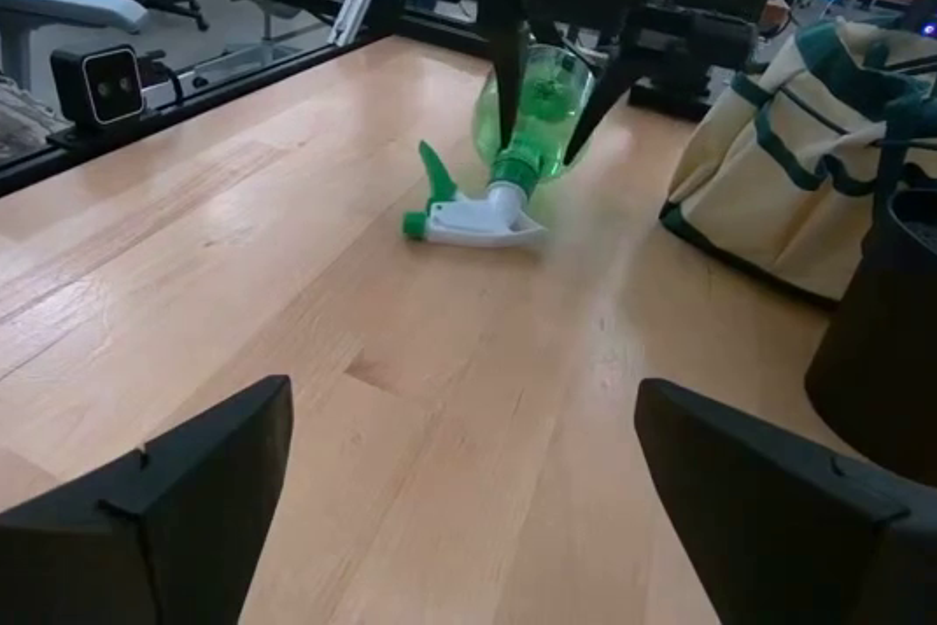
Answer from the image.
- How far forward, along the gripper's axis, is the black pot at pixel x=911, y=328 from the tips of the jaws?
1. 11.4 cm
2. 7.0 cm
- 1.
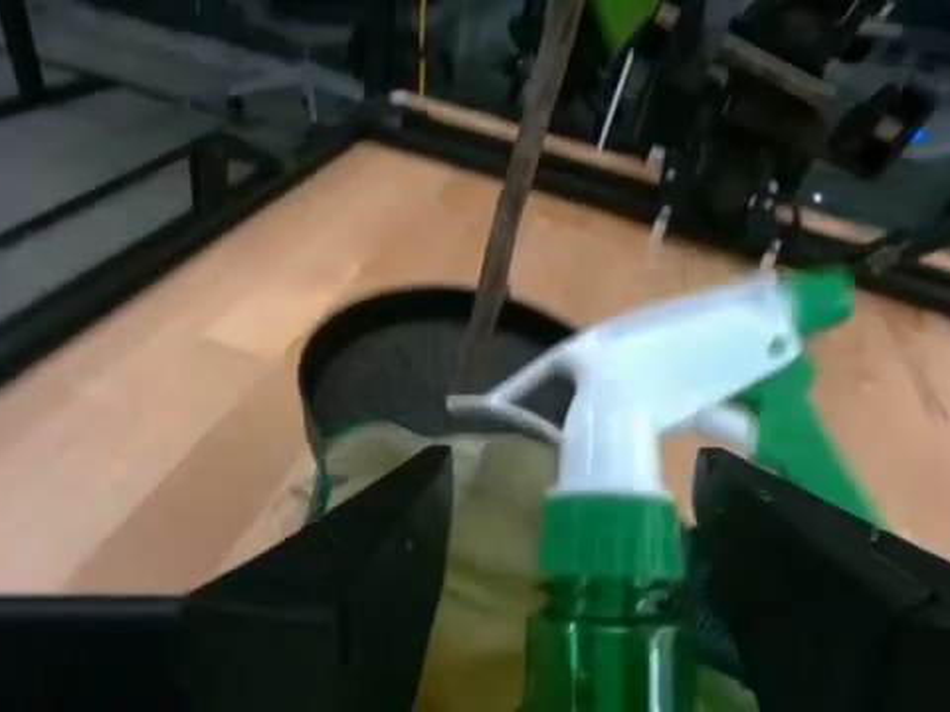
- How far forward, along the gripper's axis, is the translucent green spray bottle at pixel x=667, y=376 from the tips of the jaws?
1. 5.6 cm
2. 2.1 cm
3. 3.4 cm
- 3.
